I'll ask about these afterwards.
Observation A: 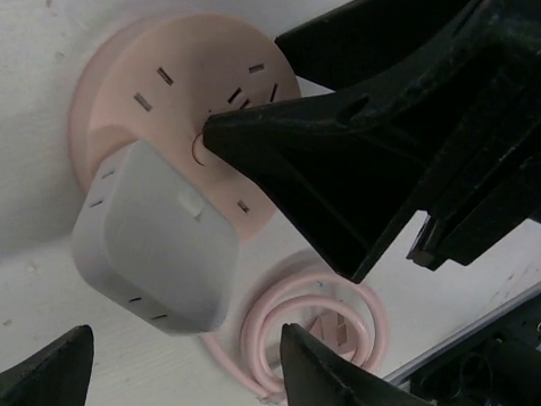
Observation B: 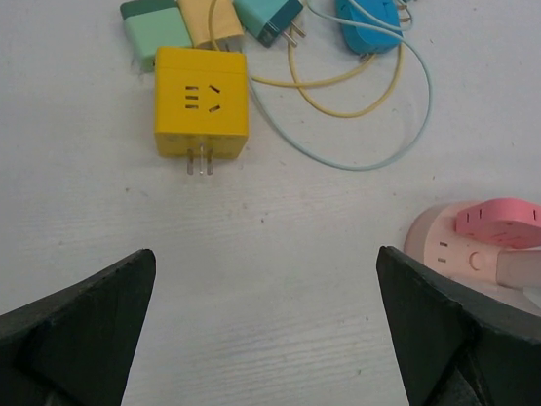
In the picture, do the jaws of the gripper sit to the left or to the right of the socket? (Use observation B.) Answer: left
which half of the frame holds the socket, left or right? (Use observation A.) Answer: left
